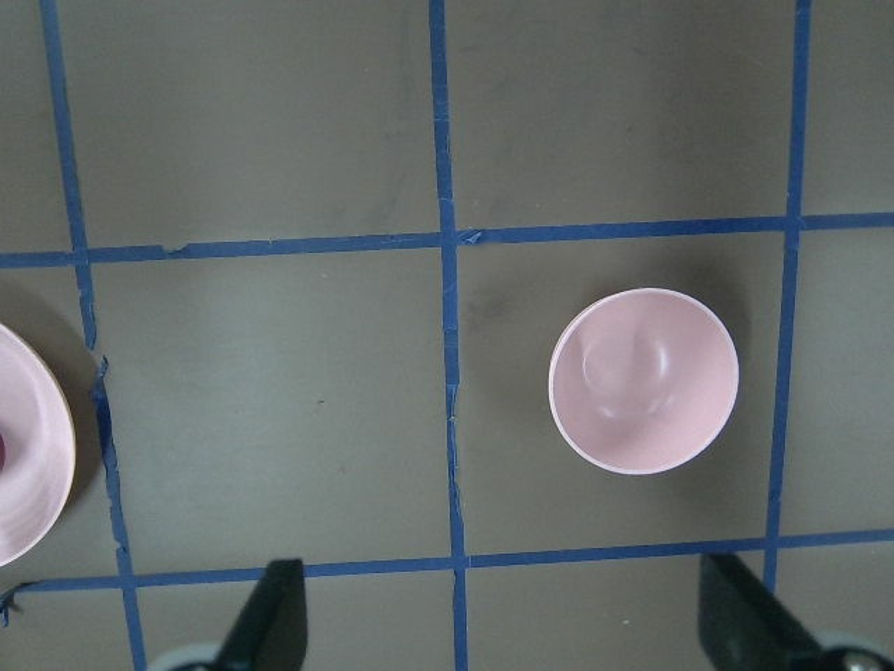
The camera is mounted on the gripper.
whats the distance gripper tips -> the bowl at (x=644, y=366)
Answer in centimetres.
Around 32 centimetres to the bowl at (x=644, y=366).
